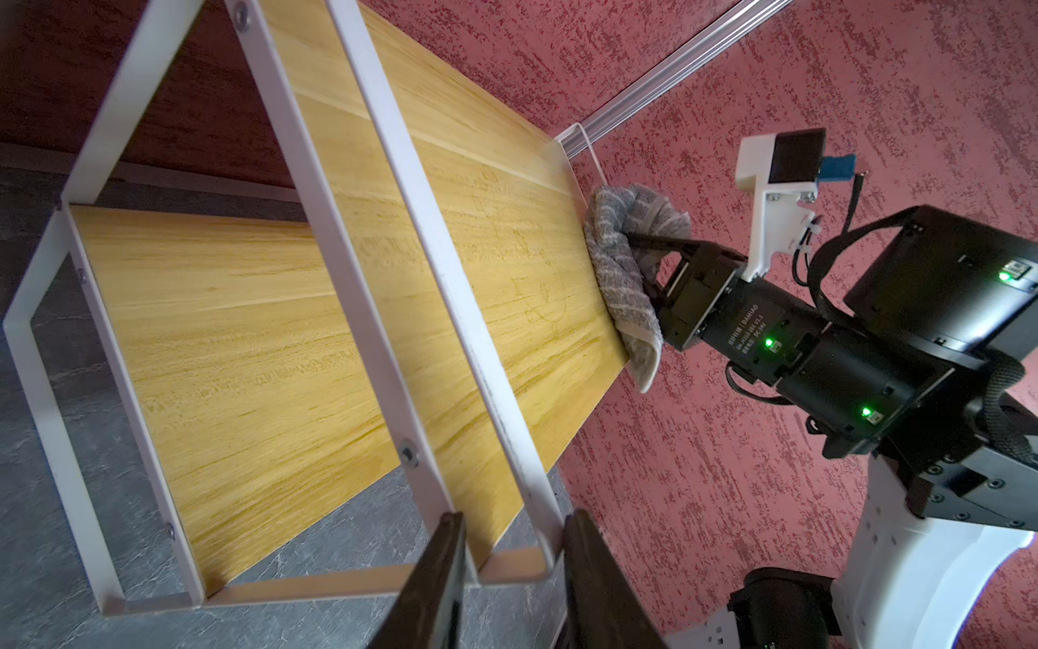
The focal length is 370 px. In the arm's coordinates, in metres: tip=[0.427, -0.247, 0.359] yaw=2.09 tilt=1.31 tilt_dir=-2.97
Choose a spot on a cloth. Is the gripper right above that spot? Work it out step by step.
Cloth: pixel (625, 210)
Going straight down, the gripper lands at: (515, 528)
Offset right in the picture ≈ 0.117 m
Offset up in the picture ≈ 0.236 m
Picture right, in the arm's axes = (cos(yaw), sin(yaw)) = (cos(2.09), sin(2.09)) = (-0.496, 0.868)
Picture up, in the arm's axes = (-sin(yaw), cos(yaw)) = (-0.868, -0.496)
Move = offset right · picture right + offset up · picture up = 0.117 · (-0.496, 0.868) + 0.236 · (-0.868, -0.496) = (-0.263, -0.015) m
New position = tip + move = (0.427, -0.247) + (-0.263, -0.015) = (0.164, -0.262) m
Distance to move = √((-0.263)² + (-0.015)²) = 0.263 m
Lined up (within 0.02 m)? 0.263 ≥ 0.02, so no
